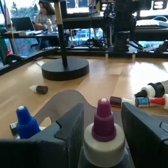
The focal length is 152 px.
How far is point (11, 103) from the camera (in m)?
0.342
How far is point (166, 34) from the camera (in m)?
0.827
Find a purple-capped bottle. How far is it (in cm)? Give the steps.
Position in the image: (103, 133)
Opposite edges: (84, 133), (123, 133)
Size in pixels = 123 - 84 = 39 px
Actual size ≈ 2.4 cm
Depth = focal length × actual size / size in pixels = 152 × 2.4 / 39 = 9.4 cm
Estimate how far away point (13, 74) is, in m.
0.523
